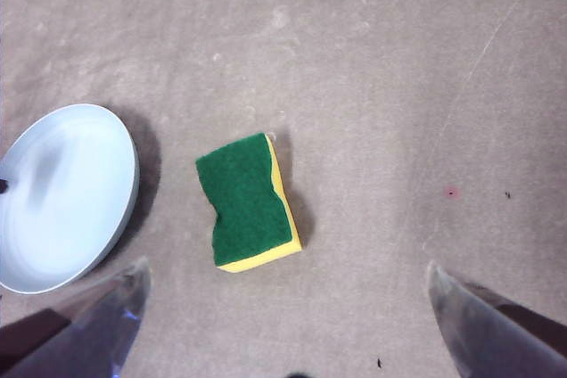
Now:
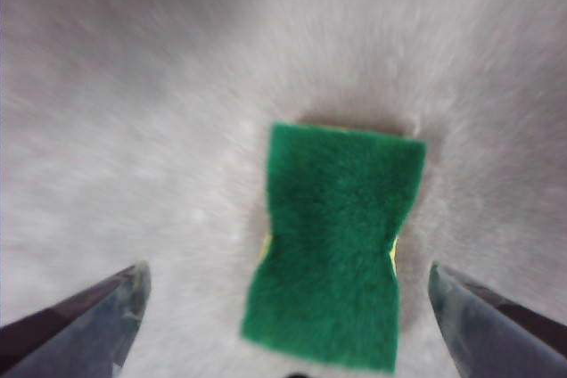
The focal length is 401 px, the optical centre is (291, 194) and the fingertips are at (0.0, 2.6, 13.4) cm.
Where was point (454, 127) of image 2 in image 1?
[291, 127]
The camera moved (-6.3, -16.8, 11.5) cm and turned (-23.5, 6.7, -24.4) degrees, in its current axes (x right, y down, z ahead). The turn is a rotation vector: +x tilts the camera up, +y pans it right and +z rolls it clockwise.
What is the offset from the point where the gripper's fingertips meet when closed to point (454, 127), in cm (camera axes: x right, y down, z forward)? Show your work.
Match in image 1: (291, 127)
Lens distortion: small
Without the rotation = (291, 127) rotated by (23.5, -6.7, 24.4) degrees = (312, -64)
Shift in y = -64 − 127 = -191 px
Pixels from centre = -64 − 194 = -258 px
Depth = (focal length × move down − pixels from centre × move ahead) / shift = (401 × (-16.8) − (-258) × 11.5) / (-191) = (-6736.8 − (-2967)) / (-191) = -3769.8 / (-191) = 19.7 cm
Right of the camera = (x − centre x) × depth / focal length = (454 − 291) × 19.7 / 401 = 8.0 cm
Down from the camera = (y − centre y) × depth / focal length = (127 − 194) × 19.7 / 401 = -3.3 cm
From the fingertips = (right, down, depth) − fingertips = (8.0, -3.3, 19.7) − (0.0, 2.6, 13.4) = (8.0, -5.9, 6.3) cm
Is that point where the fingertips would close? no
